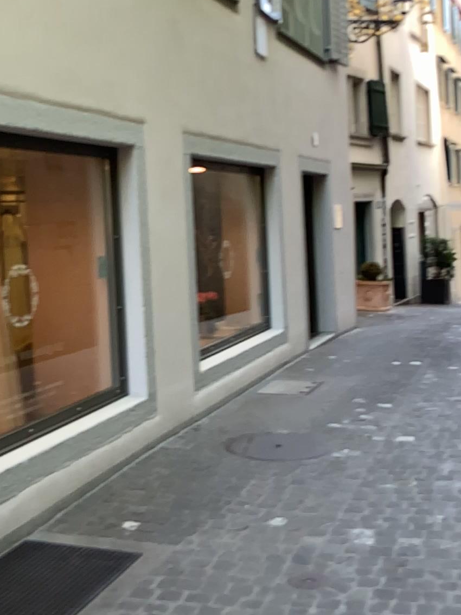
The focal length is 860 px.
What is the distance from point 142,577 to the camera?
3.78 meters

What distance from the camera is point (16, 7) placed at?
428cm

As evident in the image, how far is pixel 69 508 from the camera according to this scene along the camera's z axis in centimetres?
461

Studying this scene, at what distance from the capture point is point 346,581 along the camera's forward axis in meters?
3.64

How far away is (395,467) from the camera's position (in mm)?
5105

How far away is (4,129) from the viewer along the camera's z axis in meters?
4.24

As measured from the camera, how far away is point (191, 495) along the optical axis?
4.77 meters

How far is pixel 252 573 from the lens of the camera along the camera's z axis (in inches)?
149
